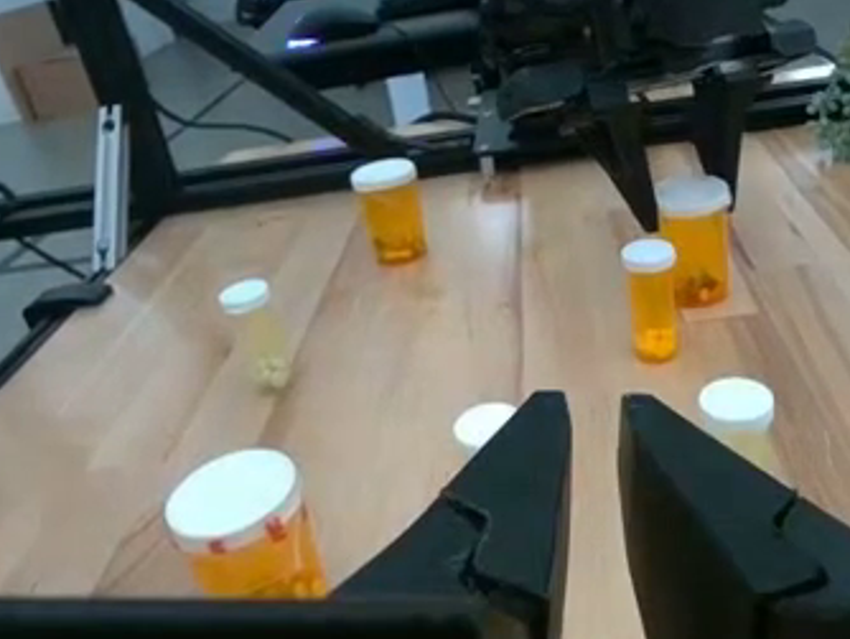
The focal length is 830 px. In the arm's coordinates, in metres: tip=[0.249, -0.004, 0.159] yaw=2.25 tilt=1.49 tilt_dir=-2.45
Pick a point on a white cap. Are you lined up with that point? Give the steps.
White cap: pixel (237, 492)
Going straight down, the gripper lands: below the picture
Offset right in the picture ≈ -0.126 m
Offset up in the picture ≈ 0.131 m
Picture right, in the arm's axes = (cos(yaw), sin(yaw)) = (cos(2.25), sin(2.25)) = (-0.628, 0.778)
Picture up, in the arm's axes = (-sin(yaw), cos(yaw)) = (-0.778, -0.628)
Move = offset right * picture right + offset up * picture up = -0.126 * (-0.628, 0.778) + 0.131 * (-0.778, -0.628) = (-0.023, -0.180) m
New position = tip + move = (0.249, -0.004) + (-0.023, -0.180) = (0.226, -0.184) m
Distance to move = sqrt((-0.023)^2 + (-0.180)^2) = 0.181 m
Lined up (within 0.02 m)? 0.181 >= 0.02, so no
